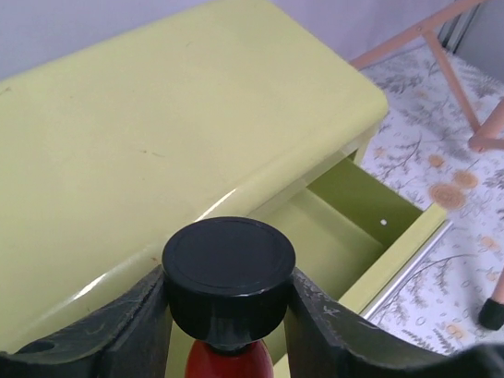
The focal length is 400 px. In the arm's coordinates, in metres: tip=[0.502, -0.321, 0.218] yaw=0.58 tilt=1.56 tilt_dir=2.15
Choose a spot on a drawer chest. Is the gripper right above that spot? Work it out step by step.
Drawer chest: at (99, 156)
Going straight down, the gripper lands at: (227, 275)
Gap right in the picture: about -0.066 m
Gap up in the picture: about 0.074 m
Picture right, in the arm's axes = (cos(yaw), sin(yaw)) = (cos(0.58), sin(0.58)) = (0.836, 0.548)
Picture up, in the arm's axes = (-sin(yaw), cos(yaw)) = (-0.548, 0.836)
Move = gap right * picture right + gap up * picture up = -0.066 * (0.836, 0.548) + 0.074 * (-0.548, 0.836) = (-0.096, 0.026) m
Target = tip + move = (0.502, -0.321) + (-0.096, 0.026) = (0.406, -0.295) m
Length of the move = sqrt((-0.096)^2 + 0.026^2) = 0.099 m
Lined up (within 0.02 m)? 0.099 >= 0.02, so no
